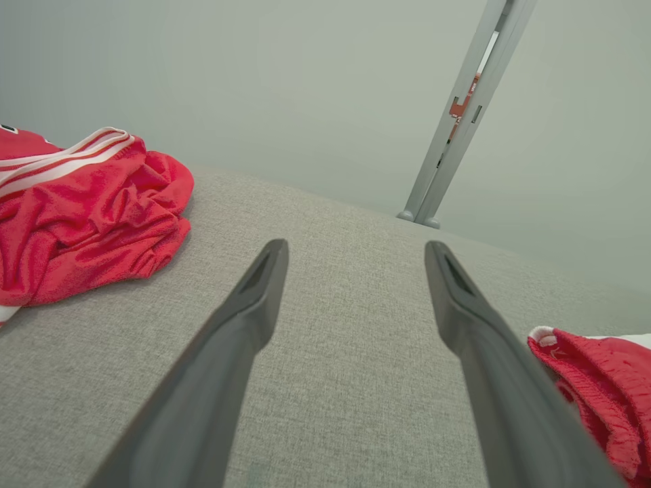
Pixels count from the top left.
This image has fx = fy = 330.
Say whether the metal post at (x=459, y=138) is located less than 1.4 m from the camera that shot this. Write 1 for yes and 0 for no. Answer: 1
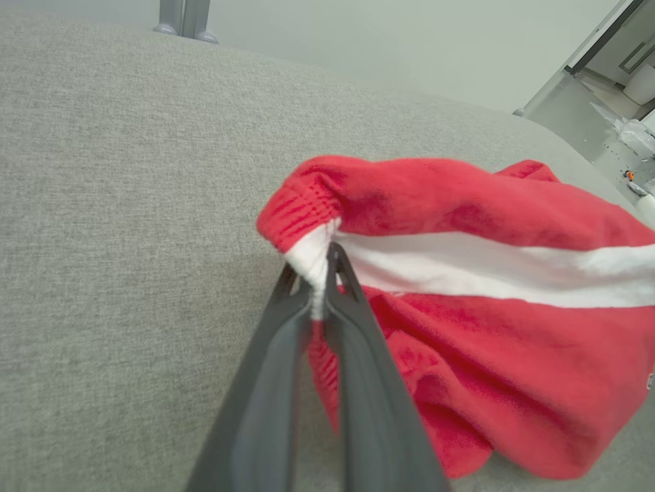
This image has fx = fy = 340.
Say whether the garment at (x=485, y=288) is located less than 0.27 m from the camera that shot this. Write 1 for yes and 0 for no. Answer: 1
